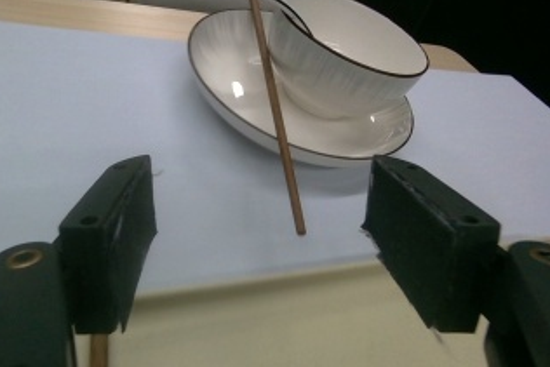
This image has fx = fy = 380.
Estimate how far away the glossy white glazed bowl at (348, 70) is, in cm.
24.8
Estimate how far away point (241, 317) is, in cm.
17.2
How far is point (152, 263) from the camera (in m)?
0.183
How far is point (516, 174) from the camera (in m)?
0.330
